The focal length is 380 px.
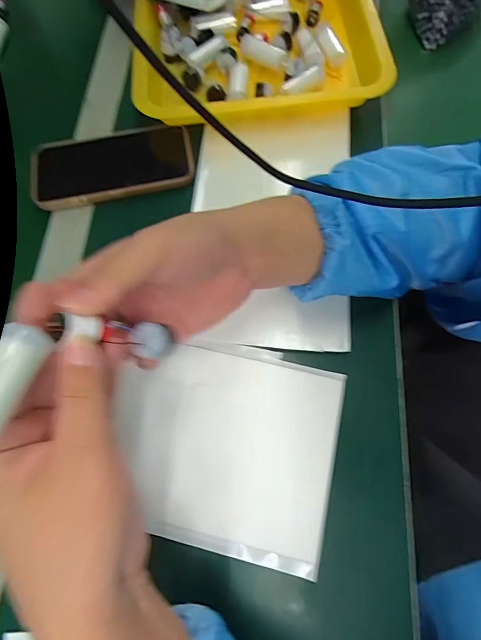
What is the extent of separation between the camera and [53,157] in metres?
0.403

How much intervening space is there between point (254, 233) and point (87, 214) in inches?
8.68

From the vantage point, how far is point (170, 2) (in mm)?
428

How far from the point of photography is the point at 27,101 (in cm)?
115.8

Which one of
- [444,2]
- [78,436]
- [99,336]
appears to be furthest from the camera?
[444,2]

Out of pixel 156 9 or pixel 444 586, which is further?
pixel 156 9

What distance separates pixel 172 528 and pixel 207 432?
0.072 metres

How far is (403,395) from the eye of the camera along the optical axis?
30.8 cm

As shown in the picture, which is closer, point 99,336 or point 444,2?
point 99,336

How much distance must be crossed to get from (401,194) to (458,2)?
1.778 meters

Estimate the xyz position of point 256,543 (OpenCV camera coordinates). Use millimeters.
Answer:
(12, 163, 276)

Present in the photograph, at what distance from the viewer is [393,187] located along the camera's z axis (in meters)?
0.279

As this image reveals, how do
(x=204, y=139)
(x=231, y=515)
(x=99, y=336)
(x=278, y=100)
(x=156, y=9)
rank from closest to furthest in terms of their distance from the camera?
(x=99, y=336) → (x=231, y=515) → (x=278, y=100) → (x=204, y=139) → (x=156, y=9)

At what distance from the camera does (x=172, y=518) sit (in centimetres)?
28.0

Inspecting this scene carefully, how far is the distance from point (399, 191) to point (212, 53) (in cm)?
27.5

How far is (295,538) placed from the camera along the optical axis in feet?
0.915

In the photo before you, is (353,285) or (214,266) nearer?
(214,266)

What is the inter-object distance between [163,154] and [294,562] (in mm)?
408

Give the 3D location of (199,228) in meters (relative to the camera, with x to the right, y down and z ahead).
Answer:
(-0.025, -0.056, 0.232)

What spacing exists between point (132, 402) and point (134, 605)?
142 millimetres

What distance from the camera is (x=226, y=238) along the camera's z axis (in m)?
0.239

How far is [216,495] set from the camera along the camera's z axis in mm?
287

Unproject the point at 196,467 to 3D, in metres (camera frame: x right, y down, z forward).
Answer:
(-0.034, 0.114, 0.293)
